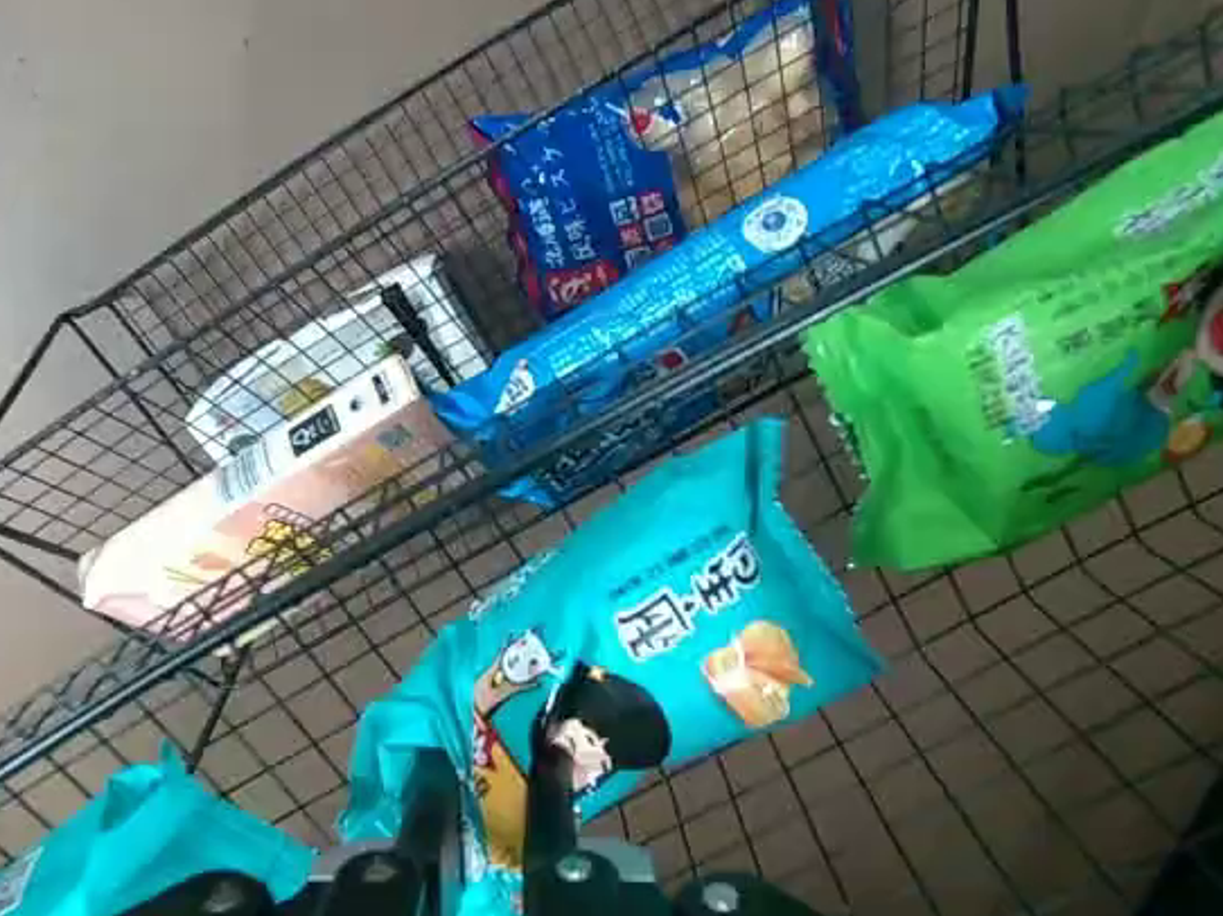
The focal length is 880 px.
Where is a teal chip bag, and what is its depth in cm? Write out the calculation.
Location: (689, 619)
Endpoints: (521, 570), (657, 764)
Size in pixels = sqrt((657 - 521)^2 + (764 - 570)^2) = 237 px
Real size ≈ 4.2 cm
Depth = focal length * real size / size in pixels = 880 * 4.2 / 237 = 15.6 cm
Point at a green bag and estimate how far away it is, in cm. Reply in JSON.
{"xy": [1009, 389], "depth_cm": 13.3}
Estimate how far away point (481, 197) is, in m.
0.48
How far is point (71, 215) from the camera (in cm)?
47.8
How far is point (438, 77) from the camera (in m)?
0.46
